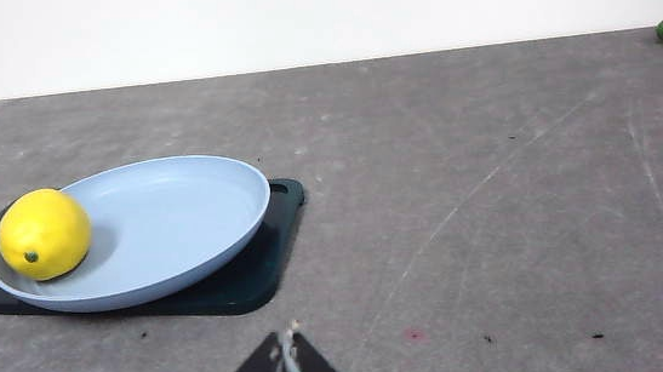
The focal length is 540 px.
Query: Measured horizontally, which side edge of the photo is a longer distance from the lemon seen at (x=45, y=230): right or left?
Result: right
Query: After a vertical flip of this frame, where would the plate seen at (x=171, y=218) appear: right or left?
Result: left
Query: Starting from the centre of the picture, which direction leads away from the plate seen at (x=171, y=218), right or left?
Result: right
